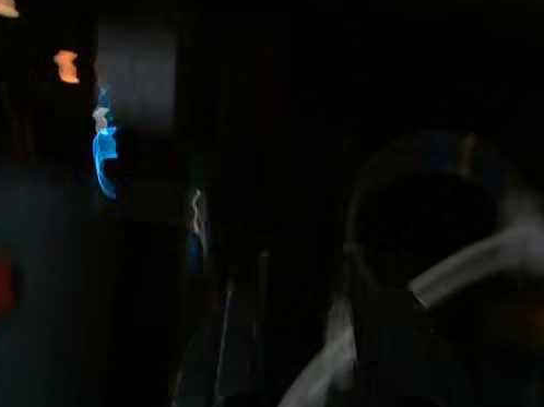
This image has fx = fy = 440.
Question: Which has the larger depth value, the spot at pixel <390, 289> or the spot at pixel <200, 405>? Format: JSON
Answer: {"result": "spot at pixel <390, 289>"}

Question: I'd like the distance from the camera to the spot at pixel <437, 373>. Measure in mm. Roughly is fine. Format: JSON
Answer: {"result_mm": 71}

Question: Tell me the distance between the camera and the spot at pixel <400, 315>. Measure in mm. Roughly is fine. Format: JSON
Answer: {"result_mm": 83}

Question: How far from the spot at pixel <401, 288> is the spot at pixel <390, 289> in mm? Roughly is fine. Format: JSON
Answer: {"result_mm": 3}

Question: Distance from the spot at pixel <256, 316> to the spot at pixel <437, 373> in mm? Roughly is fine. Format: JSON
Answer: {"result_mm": 32}

